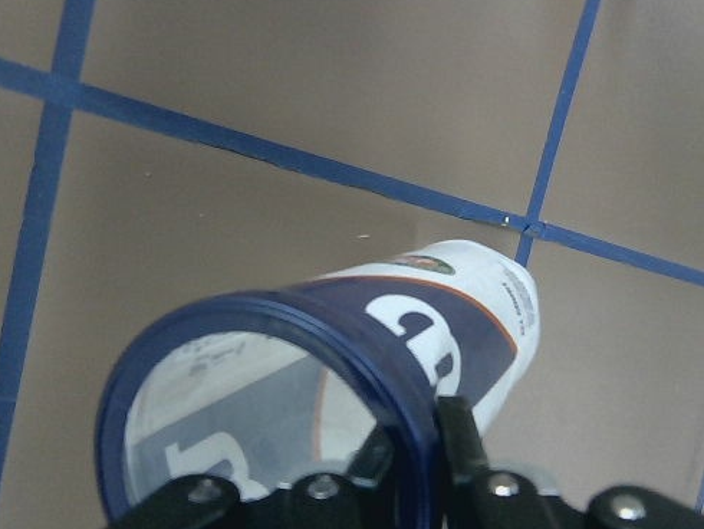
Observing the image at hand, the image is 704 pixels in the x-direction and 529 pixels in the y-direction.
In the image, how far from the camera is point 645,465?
18.06 inches

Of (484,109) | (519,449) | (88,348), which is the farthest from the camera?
(519,449)

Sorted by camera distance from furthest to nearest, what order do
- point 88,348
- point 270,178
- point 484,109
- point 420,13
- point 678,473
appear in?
1. point 678,473
2. point 484,109
3. point 420,13
4. point 270,178
5. point 88,348

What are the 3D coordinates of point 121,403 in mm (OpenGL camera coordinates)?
(-54, -33, -159)

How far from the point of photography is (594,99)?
0.38 metres

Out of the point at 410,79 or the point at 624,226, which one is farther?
the point at 624,226

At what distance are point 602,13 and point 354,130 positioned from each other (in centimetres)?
17.3

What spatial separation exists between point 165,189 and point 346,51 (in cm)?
10.2

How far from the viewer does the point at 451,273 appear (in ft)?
0.74

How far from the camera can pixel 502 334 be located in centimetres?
21.6

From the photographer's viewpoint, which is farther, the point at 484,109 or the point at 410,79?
the point at 484,109

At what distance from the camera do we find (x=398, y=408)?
0.430ft

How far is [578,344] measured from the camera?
407 mm

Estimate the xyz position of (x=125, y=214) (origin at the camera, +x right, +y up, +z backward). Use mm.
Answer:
(-89, 20, -268)

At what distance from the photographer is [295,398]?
20.7 centimetres

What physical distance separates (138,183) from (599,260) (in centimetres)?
27.4

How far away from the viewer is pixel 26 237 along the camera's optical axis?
25.2 centimetres

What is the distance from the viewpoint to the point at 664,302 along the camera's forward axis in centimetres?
44.2

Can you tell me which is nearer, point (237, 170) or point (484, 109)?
point (237, 170)

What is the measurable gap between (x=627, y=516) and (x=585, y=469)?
35.8 cm

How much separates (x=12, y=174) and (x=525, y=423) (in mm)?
298

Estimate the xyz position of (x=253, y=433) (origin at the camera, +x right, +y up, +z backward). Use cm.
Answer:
(-2.8, -4.9, -19.5)

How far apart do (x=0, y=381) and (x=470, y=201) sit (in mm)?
229
